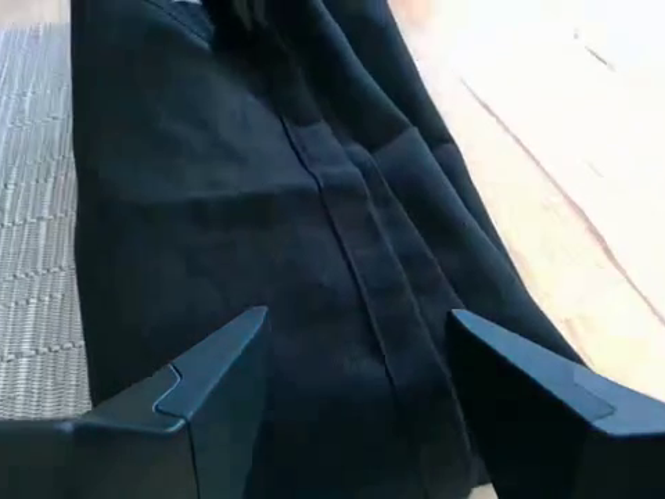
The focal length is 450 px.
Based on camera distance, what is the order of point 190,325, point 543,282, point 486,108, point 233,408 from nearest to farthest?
point 233,408 < point 190,325 < point 543,282 < point 486,108

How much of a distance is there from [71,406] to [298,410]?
76mm

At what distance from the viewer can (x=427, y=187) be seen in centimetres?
15.6

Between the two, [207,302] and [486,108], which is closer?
[207,302]

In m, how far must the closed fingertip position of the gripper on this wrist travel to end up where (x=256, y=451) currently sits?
0.043

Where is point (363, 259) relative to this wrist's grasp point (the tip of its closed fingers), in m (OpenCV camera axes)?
(0.002, -0.016, 0.034)

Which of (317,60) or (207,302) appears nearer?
(207,302)

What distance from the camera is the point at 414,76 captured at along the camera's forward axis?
18.7 cm

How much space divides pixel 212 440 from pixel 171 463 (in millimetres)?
14

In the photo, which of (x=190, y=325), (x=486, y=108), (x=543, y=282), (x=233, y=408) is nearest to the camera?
(x=233, y=408)

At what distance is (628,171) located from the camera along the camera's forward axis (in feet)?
0.601

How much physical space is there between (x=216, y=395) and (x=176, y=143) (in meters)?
0.122

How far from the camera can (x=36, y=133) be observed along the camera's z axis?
0.196 meters

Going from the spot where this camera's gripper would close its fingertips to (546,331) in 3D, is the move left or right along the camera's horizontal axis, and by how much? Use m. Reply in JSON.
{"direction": "right", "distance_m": 0.055}

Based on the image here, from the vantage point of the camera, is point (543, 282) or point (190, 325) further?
point (543, 282)

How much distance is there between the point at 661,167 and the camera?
0.184m

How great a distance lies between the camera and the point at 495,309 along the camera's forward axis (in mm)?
134

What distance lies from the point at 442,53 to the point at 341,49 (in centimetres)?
6.3

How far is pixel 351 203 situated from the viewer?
154 millimetres

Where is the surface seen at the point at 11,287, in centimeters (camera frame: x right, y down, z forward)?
(-11.7, 1.4, 15.8)

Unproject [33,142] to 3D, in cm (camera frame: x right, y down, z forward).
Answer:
(-13.3, -4.8, 19.4)

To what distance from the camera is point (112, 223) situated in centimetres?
14.8

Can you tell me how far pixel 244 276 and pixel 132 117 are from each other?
0.269 ft

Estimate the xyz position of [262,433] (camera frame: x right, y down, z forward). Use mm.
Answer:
(-19, 48, 117)

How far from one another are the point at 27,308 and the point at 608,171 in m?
0.228

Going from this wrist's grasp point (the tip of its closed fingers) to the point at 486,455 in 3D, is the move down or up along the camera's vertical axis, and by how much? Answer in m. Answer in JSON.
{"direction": "down", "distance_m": 0.021}

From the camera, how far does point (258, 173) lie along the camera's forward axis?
0.159 metres
